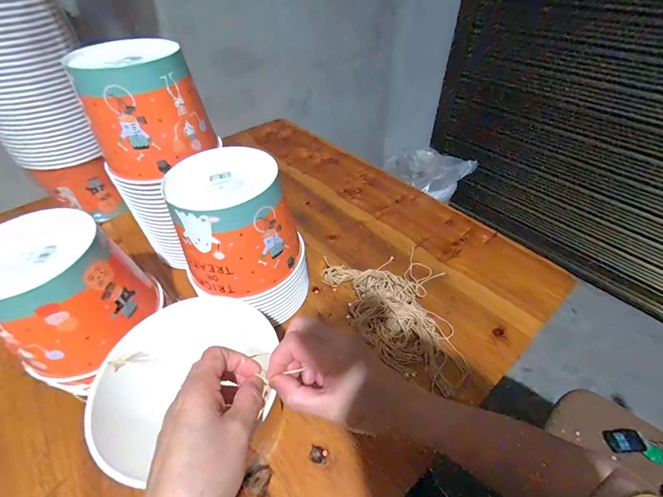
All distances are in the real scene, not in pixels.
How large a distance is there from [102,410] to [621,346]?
1.52 m

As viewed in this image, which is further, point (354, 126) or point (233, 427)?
point (354, 126)

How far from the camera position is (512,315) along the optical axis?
0.46 m

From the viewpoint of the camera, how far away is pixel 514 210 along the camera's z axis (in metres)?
0.59

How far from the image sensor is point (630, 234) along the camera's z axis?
355 mm

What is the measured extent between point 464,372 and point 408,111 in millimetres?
1047

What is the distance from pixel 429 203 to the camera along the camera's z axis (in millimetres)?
648

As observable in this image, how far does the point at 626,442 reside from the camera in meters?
0.59

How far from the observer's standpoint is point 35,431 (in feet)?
1.24

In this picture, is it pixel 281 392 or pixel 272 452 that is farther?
pixel 272 452

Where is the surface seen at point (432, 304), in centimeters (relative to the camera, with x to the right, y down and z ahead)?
(15.5, 8.6, 48.3)

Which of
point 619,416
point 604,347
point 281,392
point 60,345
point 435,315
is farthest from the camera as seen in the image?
point 604,347

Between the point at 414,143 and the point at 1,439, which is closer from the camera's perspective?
the point at 1,439

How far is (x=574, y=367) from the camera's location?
3.684 feet

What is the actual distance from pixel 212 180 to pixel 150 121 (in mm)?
106

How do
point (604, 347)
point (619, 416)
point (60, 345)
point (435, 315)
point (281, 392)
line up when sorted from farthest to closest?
point (604, 347), point (619, 416), point (435, 315), point (60, 345), point (281, 392)

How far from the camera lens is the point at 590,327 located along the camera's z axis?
1.16 m

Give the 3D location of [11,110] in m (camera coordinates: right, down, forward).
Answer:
(-0.484, -0.209, 0.475)

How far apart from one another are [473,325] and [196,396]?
382mm

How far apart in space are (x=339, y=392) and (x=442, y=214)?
1.531 feet

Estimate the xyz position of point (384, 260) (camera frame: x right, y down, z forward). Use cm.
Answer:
(9.3, 2.2, 55.7)

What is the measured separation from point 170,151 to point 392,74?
0.96 m

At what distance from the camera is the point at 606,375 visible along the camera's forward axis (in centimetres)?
114.8
